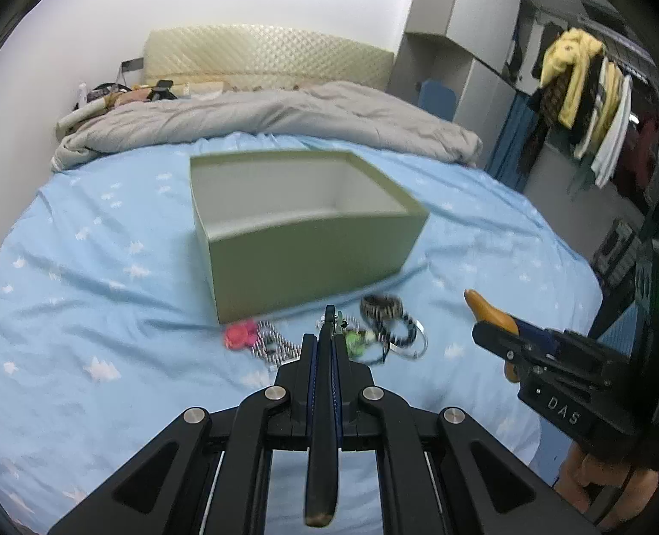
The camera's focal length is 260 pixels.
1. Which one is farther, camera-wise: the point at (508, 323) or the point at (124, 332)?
The farther one is the point at (124, 332).
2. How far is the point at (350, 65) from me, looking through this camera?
Roughly 147.3cm from the viewpoint.
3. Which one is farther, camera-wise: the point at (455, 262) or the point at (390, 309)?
That's the point at (455, 262).
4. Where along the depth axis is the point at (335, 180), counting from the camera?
Roughly 41.0cm from the viewpoint.
